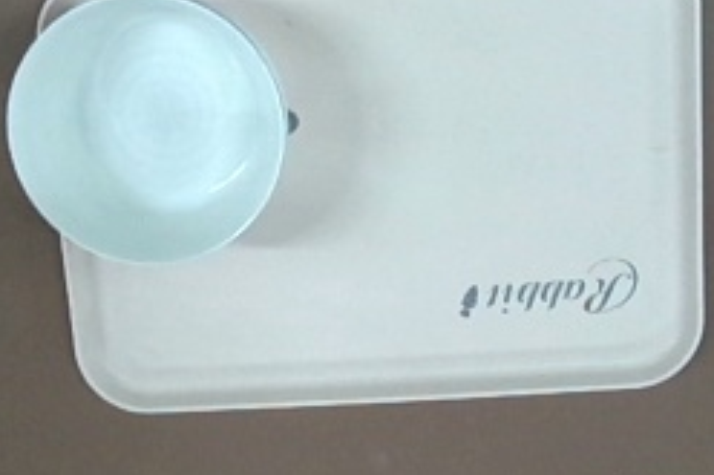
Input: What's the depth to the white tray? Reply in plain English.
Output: The camera is separated from the white tray by 0.538 meters.
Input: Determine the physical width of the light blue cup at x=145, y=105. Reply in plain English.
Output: From the image, the width of the light blue cup at x=145, y=105 is estimated at 0.119 meters.
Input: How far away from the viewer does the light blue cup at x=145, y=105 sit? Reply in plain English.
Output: Looking through the camera, the light blue cup at x=145, y=105 is about 0.516 meters away.
